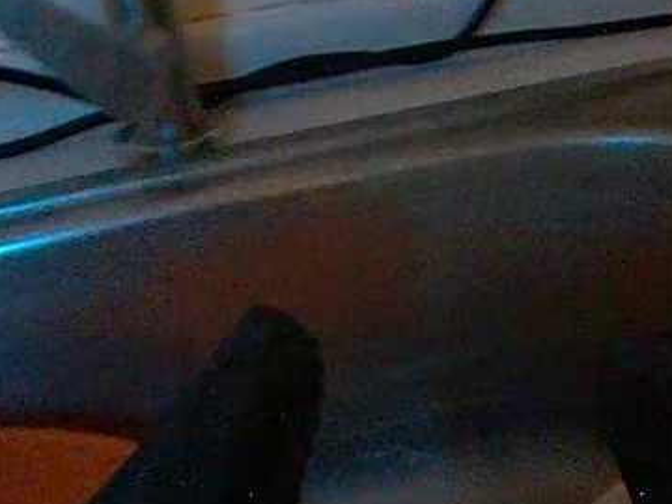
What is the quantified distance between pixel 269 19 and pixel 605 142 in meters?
0.161

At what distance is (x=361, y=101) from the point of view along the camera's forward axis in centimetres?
33.4

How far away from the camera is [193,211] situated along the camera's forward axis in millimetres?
282

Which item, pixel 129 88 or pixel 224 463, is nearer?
pixel 224 463

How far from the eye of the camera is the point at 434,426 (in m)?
0.336

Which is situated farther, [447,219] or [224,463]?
[447,219]

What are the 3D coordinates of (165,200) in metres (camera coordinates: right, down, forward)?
(-0.061, -0.018, 0.284)

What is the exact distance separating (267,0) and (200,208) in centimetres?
12.2

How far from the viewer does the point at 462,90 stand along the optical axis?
13.18 inches

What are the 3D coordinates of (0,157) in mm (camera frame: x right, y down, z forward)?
(-132, -37, 318)

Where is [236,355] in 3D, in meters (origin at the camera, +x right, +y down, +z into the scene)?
(-0.011, 0.012, 0.087)

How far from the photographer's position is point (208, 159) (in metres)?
0.298

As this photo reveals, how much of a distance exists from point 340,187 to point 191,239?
58 mm

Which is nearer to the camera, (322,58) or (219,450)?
(219,450)

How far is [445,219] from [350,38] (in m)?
0.113

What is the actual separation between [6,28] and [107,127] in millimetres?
70

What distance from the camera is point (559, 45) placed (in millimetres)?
357

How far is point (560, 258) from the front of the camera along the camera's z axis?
300 millimetres

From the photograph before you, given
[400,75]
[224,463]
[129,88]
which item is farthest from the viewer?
[400,75]

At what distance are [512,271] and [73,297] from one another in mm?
167

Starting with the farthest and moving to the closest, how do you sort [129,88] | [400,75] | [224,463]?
[400,75] > [129,88] > [224,463]

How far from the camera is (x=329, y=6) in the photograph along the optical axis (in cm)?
35.6

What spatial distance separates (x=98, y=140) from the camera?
31.8 cm
